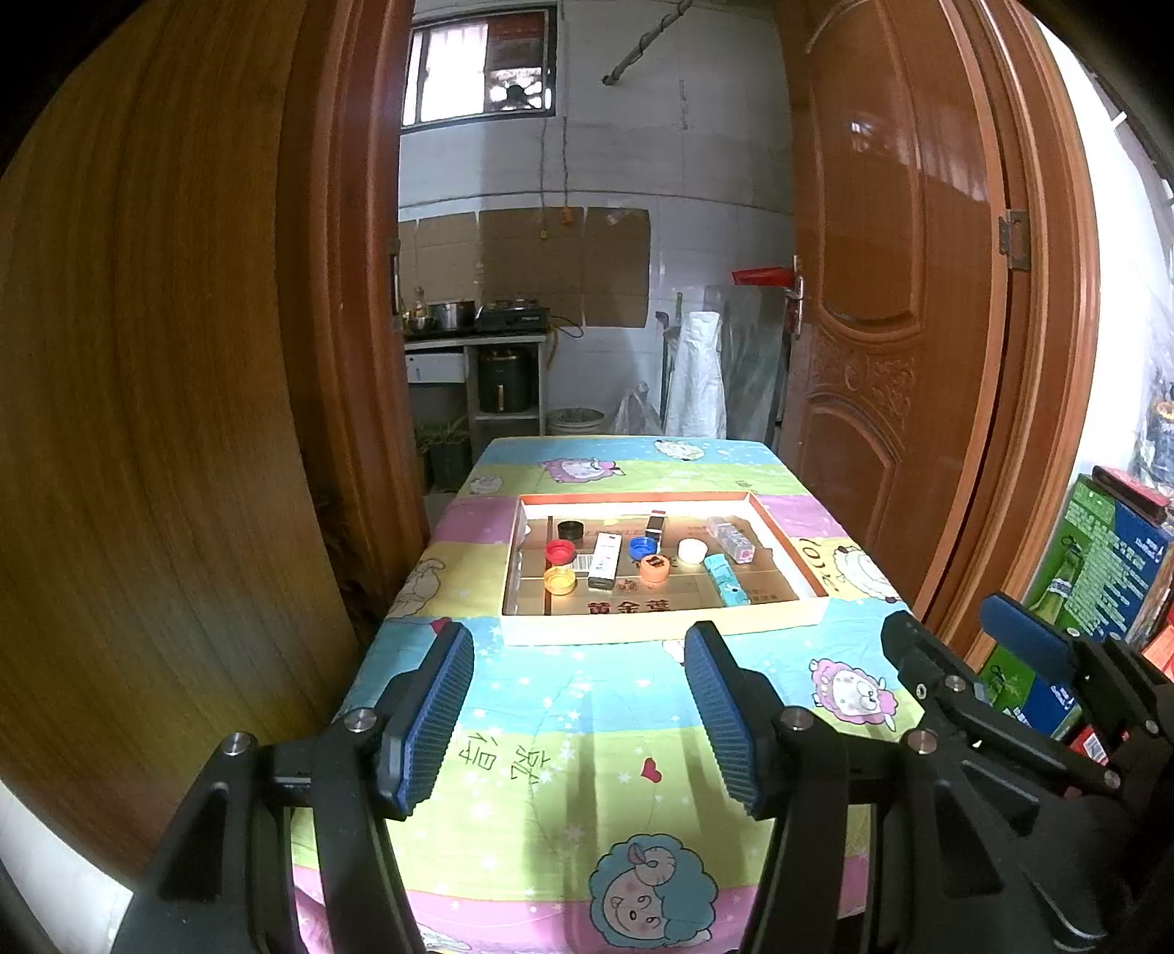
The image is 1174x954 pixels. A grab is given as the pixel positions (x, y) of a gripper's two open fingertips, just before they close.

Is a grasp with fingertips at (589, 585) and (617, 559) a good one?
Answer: No

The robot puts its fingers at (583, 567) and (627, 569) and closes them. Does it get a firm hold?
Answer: Yes

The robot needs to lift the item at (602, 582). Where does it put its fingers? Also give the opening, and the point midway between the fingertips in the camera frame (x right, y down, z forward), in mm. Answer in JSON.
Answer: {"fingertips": [[584, 564], [626, 568]], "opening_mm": 44, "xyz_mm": [24, 55, 465]}

